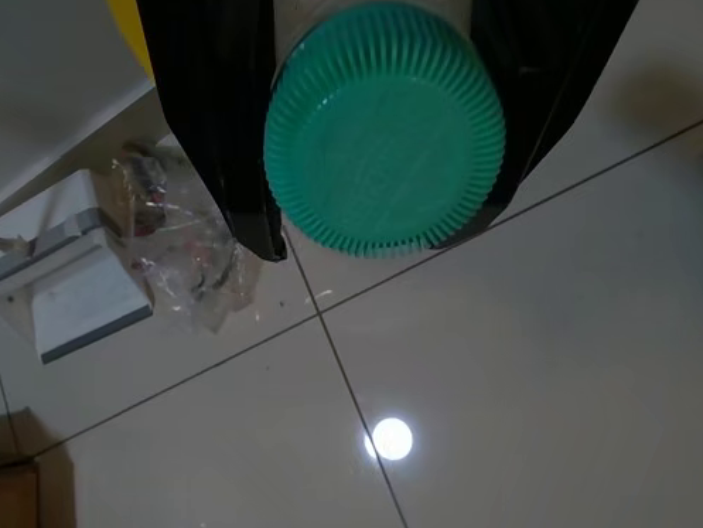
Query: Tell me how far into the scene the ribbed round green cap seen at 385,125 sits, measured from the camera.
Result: ~6.4 centimetres
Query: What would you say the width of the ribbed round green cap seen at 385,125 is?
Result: ~2.8 centimetres
